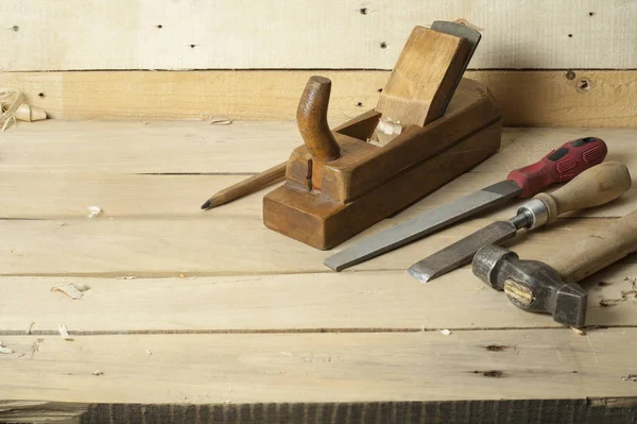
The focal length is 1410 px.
<question>Find the depth of the wood shaving at pixel 71,289. I need it in m.</question>
<answer>The distance from the camera to the wood shaving at pixel 71,289 is 1.2 meters.</answer>
<question>Size comparison between the wood shaving at pixel 71,289 and the wooden hand plane at pixel 410,151, please. Which is bigger?</question>
<answer>In the comparison of the wood shaving at pixel 71,289 and the wooden hand plane at pixel 410,151, the larger is the wooden hand plane.</answer>
<question>Measure the hammer head at pixel 531,285 for me, longest side. I need it in m.</question>
<answer>At full length, the hammer head at pixel 531,285 measures close to 0.1 meters.</answer>
<question>What's the depth of the wooden hand plane at pixel 410,151 in this frame? I need it in m.</question>
<answer>The range from the camera to the wooden hand plane at pixel 410,151 is 1.4 meters.</answer>
<question>Could a parallel gripper set to 0.024 meters close around the wood shaving at pixel 71,289? Answer yes or no.</question>
<answer>Yes.</answer>
<question>Work out whether the wooden pencil at pixel 246,186 or the hammer head at pixel 531,285 is the more distant one.</question>
<answer>Between the wooden pencil at pixel 246,186 and the hammer head at pixel 531,285, the more distant from the lens is the wooden pencil.</answer>
